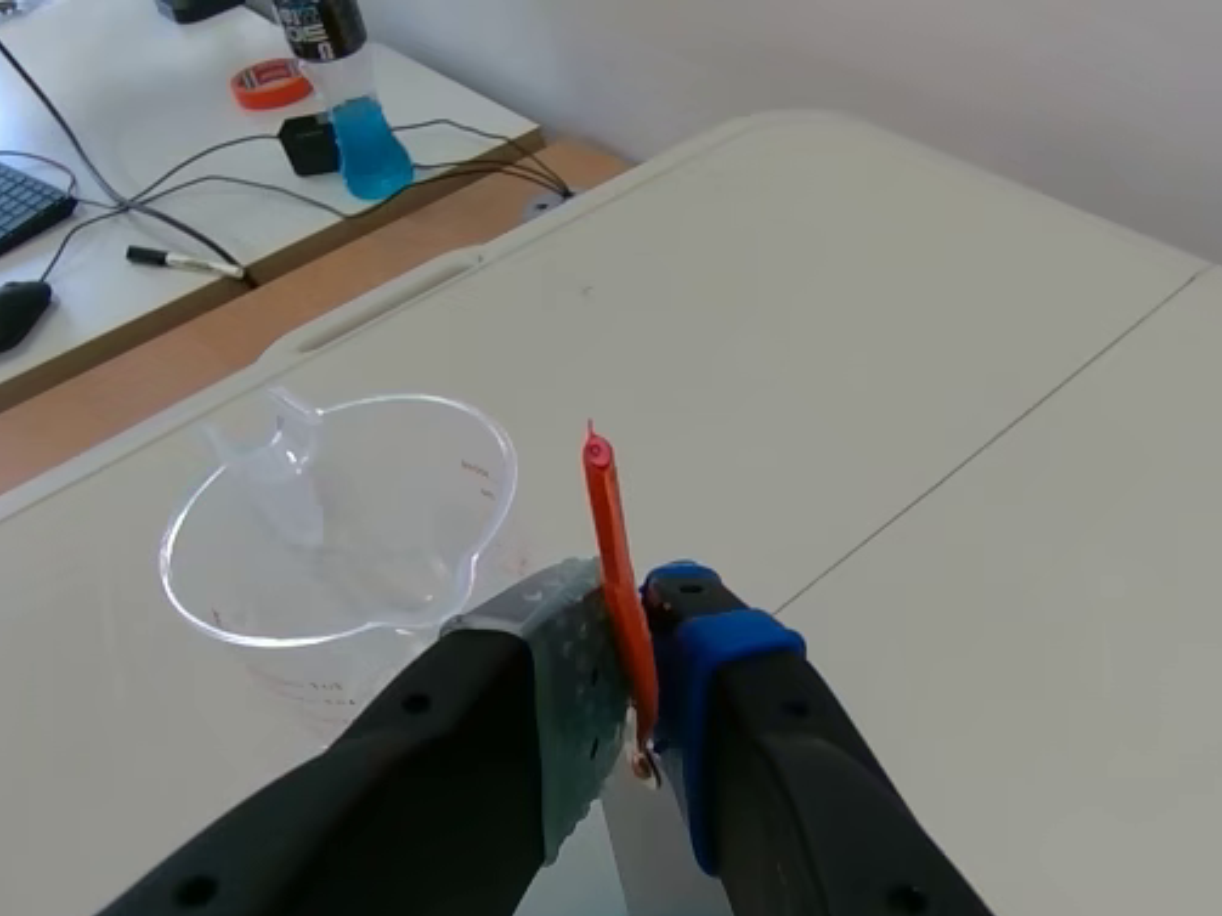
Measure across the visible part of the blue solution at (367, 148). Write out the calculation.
Actual span ≈ 5.7 cm
Opposite edges: (341, 162), (393, 136)
Apparent span = √((393 − 341)² + (162 − 136)²) = 58 px
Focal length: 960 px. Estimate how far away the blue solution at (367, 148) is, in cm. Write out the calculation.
Distance = focal length × actual span ÷ apparent span = 960 × 5.7 ÷ 58 = 94.3 cm
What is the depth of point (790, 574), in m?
0.336
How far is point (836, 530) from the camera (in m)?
0.347
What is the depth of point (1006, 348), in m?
0.402
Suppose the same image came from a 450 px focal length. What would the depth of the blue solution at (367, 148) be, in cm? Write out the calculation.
Distance = focal length × actual span ÷ apparent span = 450 × 5.7 ÷ 58 = 44.2 cm
